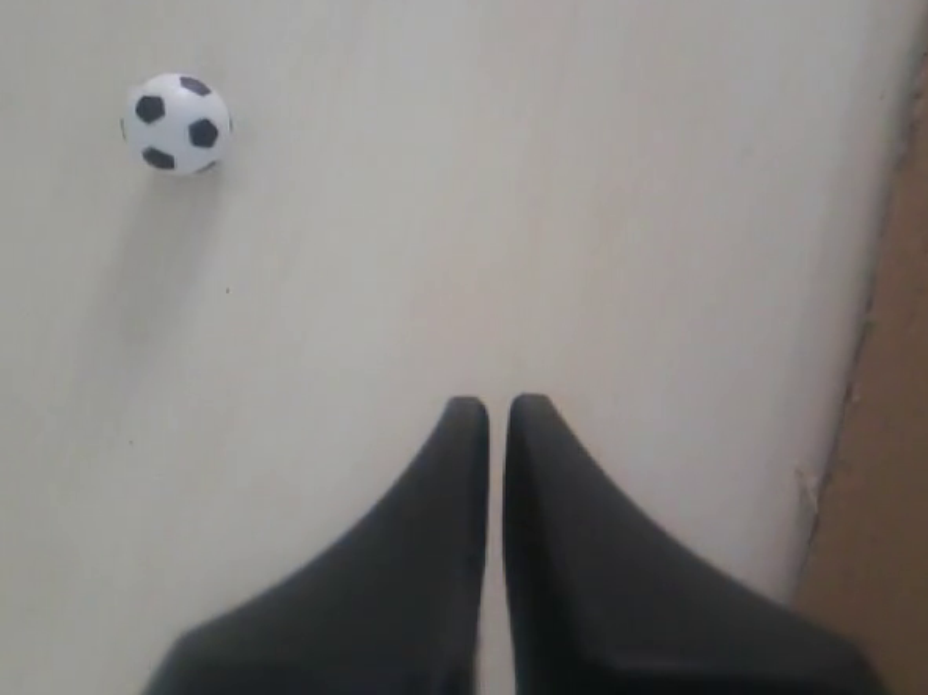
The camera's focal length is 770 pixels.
- Which way and how far, horizontally and vertically, to line the fingers up with the soccer ball?
- Move the gripper 10.7 cm left and 3.2 cm up.
- What's the forward offset of the soccer ball from the fingertips along the tool axis?
- 15.6 cm or so.
